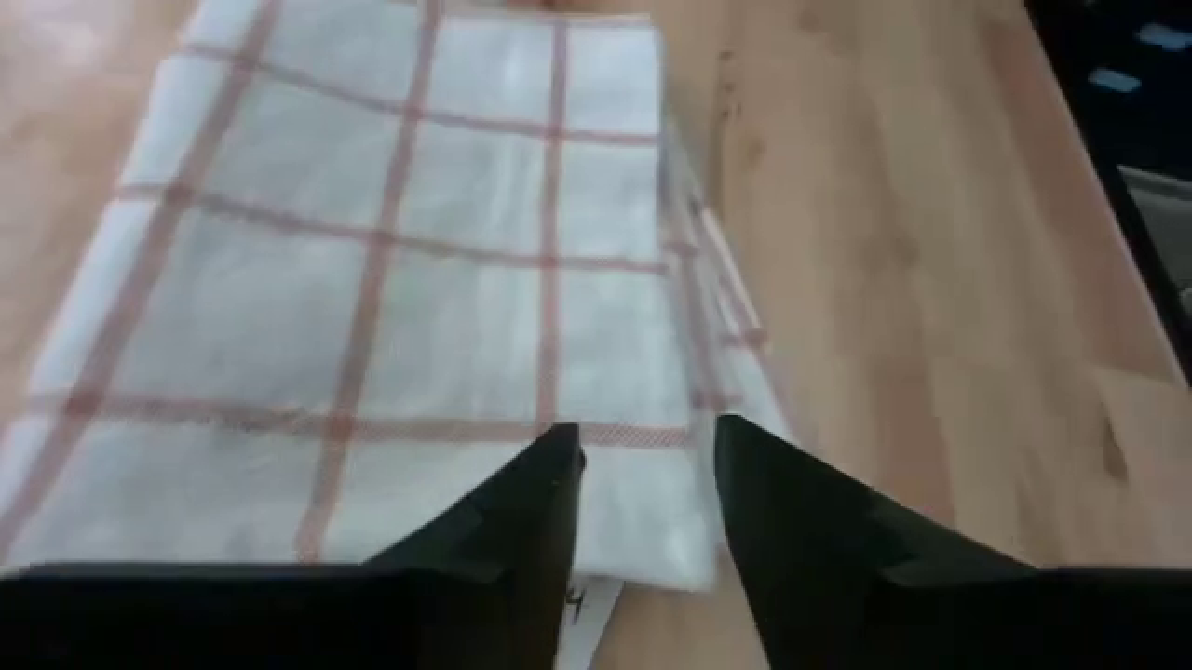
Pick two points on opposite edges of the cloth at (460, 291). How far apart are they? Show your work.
Physical size ~ 22.6 cm
Edge pixels: (77, 278), (740, 301)
Apparent size = sqrt((740 - 77)**2 + (301 - 278)**2) = 663 px
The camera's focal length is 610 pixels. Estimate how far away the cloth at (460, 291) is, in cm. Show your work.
Depth = focal length * physical size / apparent size = 610 * 22.6 / 663 = 20.8 cm
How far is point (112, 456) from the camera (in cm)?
16.9
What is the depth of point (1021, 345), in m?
0.267
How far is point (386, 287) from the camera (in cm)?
21.1
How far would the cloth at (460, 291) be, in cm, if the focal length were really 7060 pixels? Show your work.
Depth = focal length * physical size / apparent size = 7060 * 22.6 / 663 = 240.7 cm
